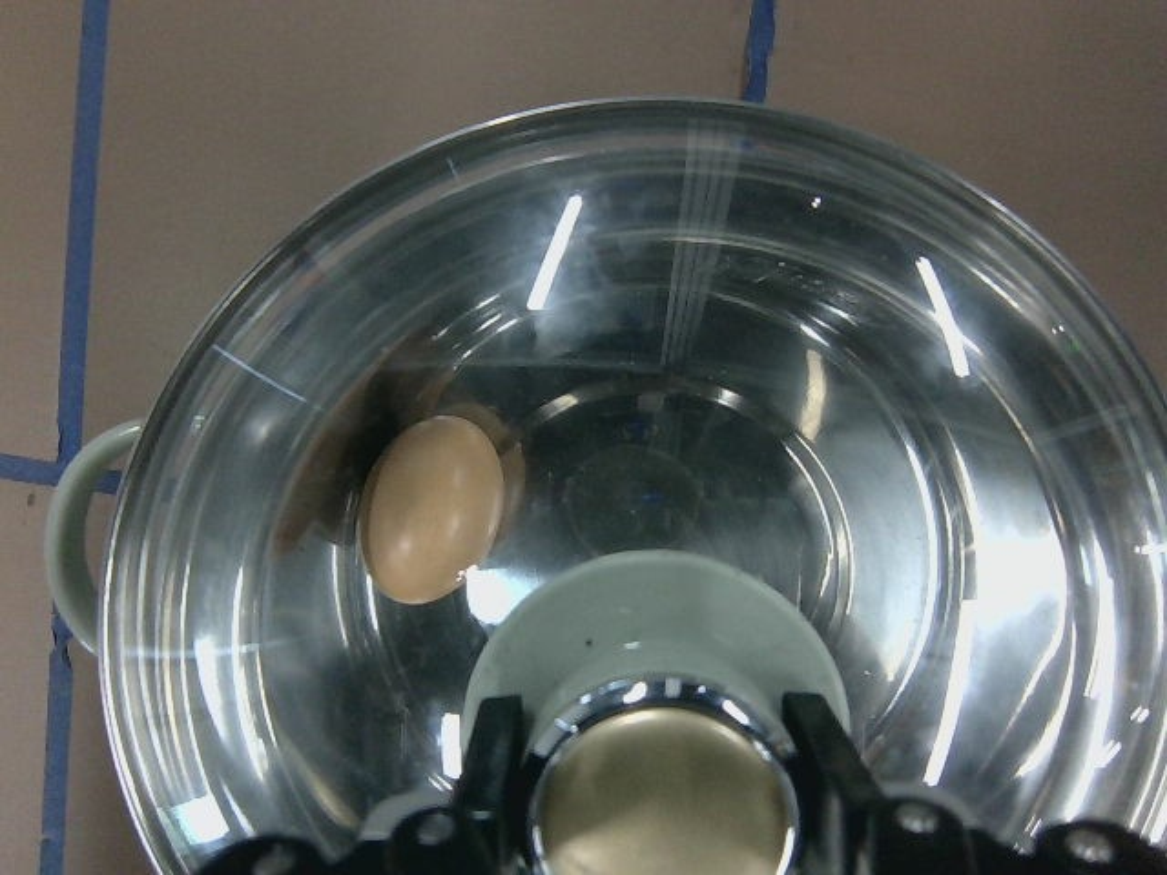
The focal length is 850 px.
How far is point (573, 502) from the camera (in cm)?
29.0
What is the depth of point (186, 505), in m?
0.20
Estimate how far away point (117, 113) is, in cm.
31.6
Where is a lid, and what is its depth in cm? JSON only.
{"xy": [675, 341], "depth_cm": 26.5}
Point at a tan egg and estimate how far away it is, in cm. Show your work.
Position in the image: (431, 502)
Edge pixels: (405, 602), (456, 418)
Size in the image = √((456 - 405)² + (602 - 418)²) = 191 px
Real size ≈ 5.9 cm
Depth = focal length · real size / size in the image = 850 · 5.9 / 191 = 26.3 cm
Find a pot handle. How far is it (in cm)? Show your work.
Position in the image: (70, 582)
Edge pixels: (64, 617), (102, 434)
Size in the image = √((102 - 64)² + (617 - 434)²) = 187 px
Real size ≈ 4.7 cm
Depth = focal length · real size / size in the image = 850 · 4.7 / 187 = 21.4 cm
